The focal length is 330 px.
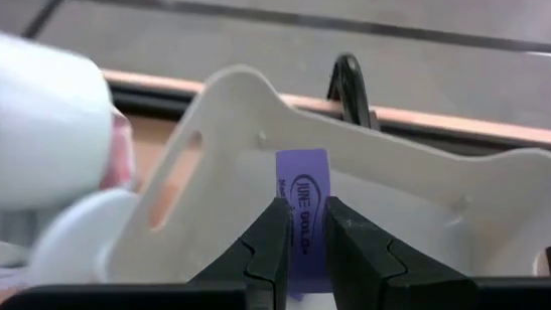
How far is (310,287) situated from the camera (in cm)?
10.0

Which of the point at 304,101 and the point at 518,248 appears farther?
the point at 304,101

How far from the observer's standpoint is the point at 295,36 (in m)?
1.548

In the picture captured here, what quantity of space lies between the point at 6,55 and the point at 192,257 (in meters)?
0.141

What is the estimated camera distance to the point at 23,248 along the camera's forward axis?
0.168 metres

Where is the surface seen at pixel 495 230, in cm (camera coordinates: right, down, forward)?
(13.7, 4.7, 20.0)

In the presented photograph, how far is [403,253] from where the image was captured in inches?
2.72

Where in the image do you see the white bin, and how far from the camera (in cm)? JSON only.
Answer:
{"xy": [443, 217], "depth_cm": 22.2}

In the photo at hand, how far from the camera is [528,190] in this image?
6.81 inches

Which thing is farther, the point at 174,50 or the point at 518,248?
the point at 174,50

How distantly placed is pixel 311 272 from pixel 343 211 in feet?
0.071

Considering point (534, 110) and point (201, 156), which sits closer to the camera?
point (201, 156)

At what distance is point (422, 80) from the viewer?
1.335 m

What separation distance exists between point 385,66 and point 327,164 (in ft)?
4.497

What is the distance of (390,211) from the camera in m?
0.224

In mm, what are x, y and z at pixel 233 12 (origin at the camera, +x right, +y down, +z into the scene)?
(-208, -703, 1628)

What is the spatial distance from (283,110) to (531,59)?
1.697 m

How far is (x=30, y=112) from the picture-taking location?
0.465 feet
